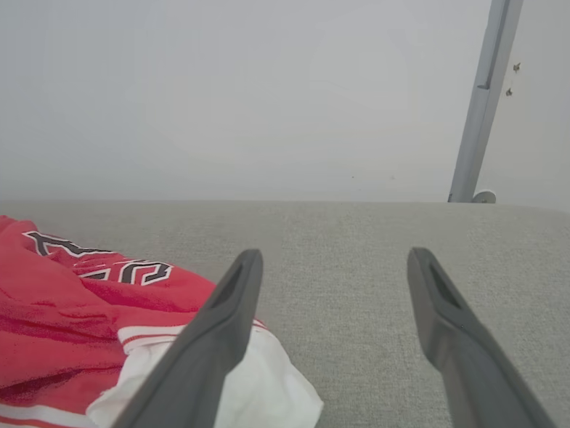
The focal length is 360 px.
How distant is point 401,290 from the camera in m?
0.298

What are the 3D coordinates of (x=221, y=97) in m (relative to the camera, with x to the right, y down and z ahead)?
(-0.092, -0.172, 0.534)

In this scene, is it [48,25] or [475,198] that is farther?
[475,198]

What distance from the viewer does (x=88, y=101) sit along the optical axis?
55.0 cm

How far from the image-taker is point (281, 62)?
0.502 metres

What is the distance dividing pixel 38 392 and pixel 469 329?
0.823 ft

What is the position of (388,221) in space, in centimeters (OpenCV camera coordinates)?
(11.5, 0.8, 39.0)

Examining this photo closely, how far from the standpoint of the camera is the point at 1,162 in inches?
24.18

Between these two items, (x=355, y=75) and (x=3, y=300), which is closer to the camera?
(x=3, y=300)

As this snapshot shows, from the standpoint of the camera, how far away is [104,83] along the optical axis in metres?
0.535

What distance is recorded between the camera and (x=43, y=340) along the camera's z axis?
0.230 metres

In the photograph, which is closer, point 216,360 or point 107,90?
point 216,360

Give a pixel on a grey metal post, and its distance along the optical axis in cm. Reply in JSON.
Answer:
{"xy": [488, 81], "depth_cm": 52.0}

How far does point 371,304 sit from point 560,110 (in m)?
0.524

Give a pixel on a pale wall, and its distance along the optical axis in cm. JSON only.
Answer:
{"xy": [226, 67], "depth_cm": 51.1}

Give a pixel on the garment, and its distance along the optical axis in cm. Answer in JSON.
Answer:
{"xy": [8, 307], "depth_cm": 23.7}

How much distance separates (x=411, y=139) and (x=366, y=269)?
31.3cm

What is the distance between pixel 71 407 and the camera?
0.719 feet

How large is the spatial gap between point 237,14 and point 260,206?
261 millimetres

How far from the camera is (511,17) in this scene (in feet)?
1.527
